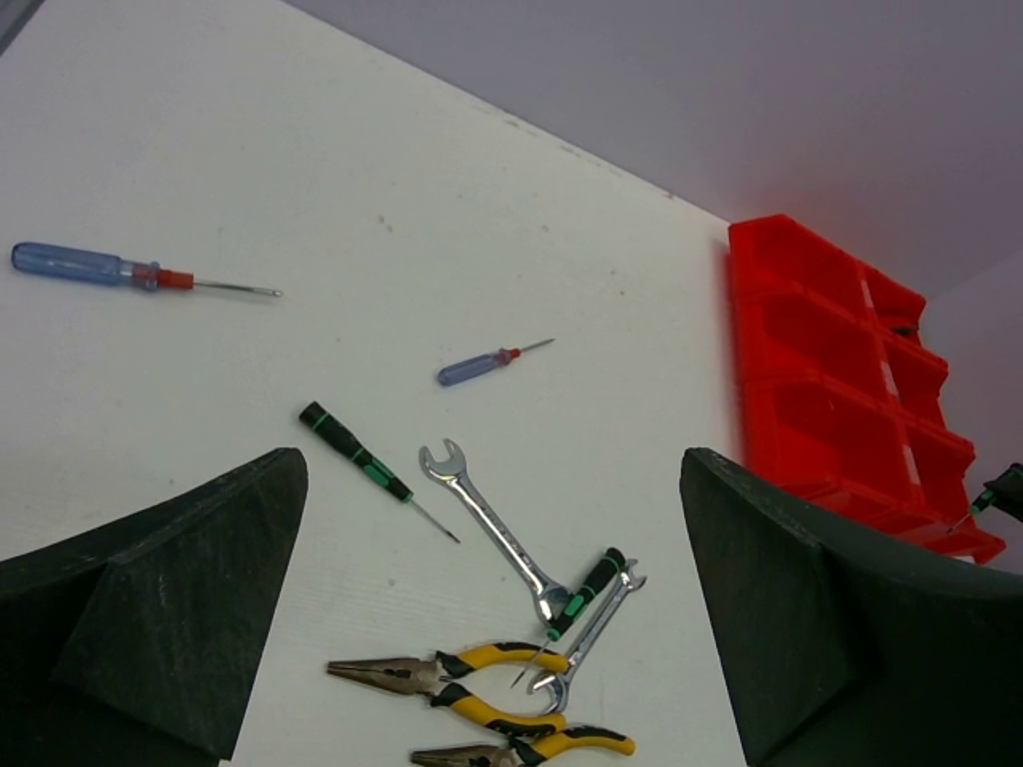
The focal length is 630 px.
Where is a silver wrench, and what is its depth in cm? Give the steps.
Location: (449, 472)
Endpoints: (443, 461), (559, 608)
Size in pixels = √((559 - 443)² + (608 - 461)²) = 187 px
True size ≈ 14.1 cm
Distance = focal length × true size / size in pixels = 630 × 14.1 / 187 = 47.5 cm
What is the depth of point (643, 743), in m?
0.459
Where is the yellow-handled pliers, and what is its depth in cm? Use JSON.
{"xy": [395, 675], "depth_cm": 39.1}
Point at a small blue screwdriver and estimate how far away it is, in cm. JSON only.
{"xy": [485, 363], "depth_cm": 53.3}
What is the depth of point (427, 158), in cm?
62.4
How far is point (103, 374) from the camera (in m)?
0.394
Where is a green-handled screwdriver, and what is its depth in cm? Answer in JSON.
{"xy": [314, 416], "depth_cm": 43.4}
